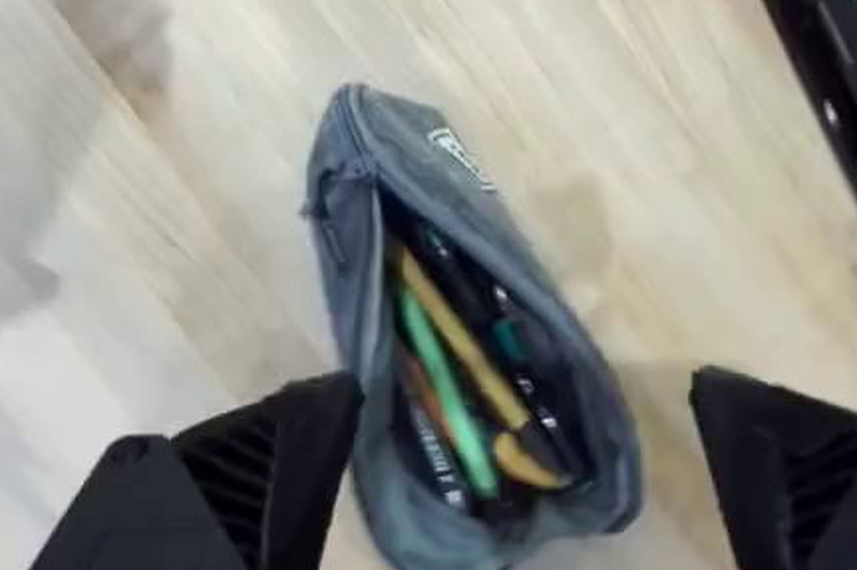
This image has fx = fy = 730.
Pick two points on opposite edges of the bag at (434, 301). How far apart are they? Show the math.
True size ≈ 22.3 cm
Edge pixels: (351, 86), (530, 551)
Size in pixels = √((530 - 351)² + (551 - 86)²) = 498 px
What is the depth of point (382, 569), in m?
0.372
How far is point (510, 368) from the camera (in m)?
0.339
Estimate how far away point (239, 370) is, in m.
0.368
